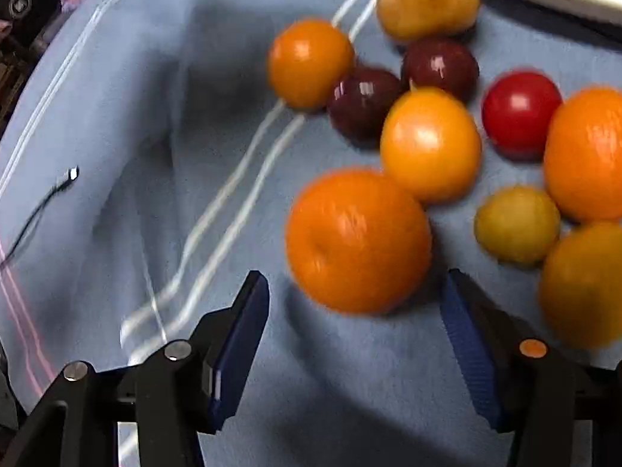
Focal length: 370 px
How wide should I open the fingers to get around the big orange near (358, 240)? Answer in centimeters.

4.3 cm

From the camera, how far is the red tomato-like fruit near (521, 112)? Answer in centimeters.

11.2 cm

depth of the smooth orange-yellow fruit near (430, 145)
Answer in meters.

0.112 m

